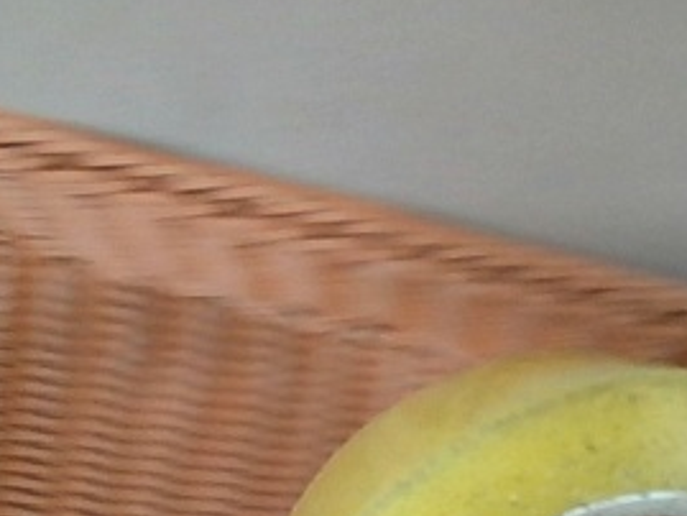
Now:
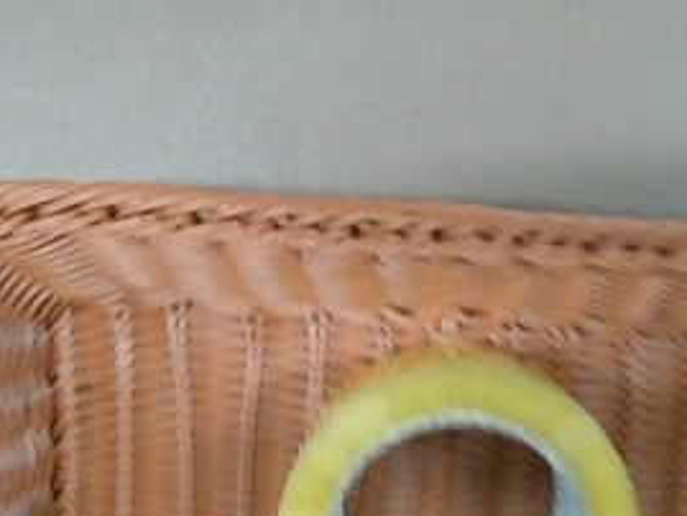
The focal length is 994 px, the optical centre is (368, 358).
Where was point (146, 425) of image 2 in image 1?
[8, 383]
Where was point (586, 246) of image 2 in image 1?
[498, 274]
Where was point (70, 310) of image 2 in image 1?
out of view
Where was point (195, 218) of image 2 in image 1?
[65, 161]
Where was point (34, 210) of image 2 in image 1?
out of view
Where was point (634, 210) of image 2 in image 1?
[581, 250]
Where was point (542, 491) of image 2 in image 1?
out of view
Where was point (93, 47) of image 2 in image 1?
out of view
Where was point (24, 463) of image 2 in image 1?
out of view
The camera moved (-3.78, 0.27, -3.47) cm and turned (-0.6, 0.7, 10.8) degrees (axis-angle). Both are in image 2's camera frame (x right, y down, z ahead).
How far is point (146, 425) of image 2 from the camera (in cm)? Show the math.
In image 1: (8, 383)
Lens distortion: small
Without the rotation = (8, 383) rotated by (0.6, -0.7, -10.8) degrees = (5, 441)
Shift in x = 5 - 146 = -141 px
Pixels from centre = 5 - 368 = -363 px
Depth = (focal length × move right - pixels from centre × move ahead) / shift = (994 × (-3.78) - (-363) × (-3.47)) / (-141) = (-3757.32 - 1259.61) / (-141) = -5016.93 / (-141) = 35.6 cm
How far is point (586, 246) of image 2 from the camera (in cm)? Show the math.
In image 1: (498, 274)
Lens distortion: small
Without the rotation = (498, 274) rotated by (0.6, -0.7, -10.8) degrees = (467, 242)
Shift in x = 467 - 586 = -119 px
Pixels from centre = 467 - 368 = 99 px
Depth = (focal length × move right - pixels from centre × move ahead) / shift = (994 × (-3.78) - 99 × (-3.47)) / (-119) = (-3757.32 - (-343.53)) / (-119) = -3413.79 / (-119) = 28.7 cm
